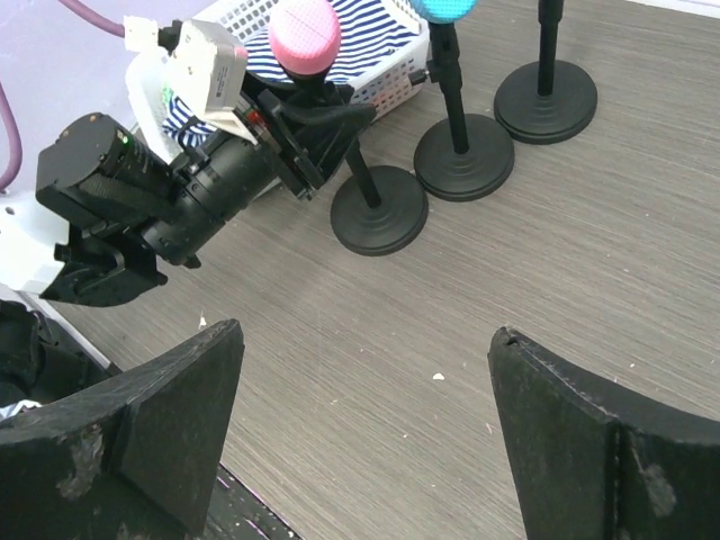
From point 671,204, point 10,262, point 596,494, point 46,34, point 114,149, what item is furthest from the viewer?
point 46,34

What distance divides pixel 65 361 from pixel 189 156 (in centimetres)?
31.9

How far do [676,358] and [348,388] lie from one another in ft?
0.974

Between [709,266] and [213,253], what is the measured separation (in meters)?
0.527

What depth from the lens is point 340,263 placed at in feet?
1.783

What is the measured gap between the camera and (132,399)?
3.43 inches

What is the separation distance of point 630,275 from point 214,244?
464 millimetres

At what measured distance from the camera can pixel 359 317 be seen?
510 millimetres

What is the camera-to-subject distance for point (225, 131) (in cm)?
35.3

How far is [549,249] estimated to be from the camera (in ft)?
1.578

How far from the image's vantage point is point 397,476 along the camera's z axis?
1.424 ft

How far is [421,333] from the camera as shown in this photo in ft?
1.587

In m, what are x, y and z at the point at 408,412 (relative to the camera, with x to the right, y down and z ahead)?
(0.046, 0.134, 0.455)

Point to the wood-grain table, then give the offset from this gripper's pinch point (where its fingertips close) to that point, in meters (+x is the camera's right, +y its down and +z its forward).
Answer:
[633,248], offset (0.261, -0.041, 0.308)

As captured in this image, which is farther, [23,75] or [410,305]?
[23,75]

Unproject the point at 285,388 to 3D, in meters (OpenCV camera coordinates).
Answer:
(-0.077, 0.122, 0.501)

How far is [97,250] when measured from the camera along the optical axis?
35.7 cm

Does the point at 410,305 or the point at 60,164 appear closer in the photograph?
the point at 60,164
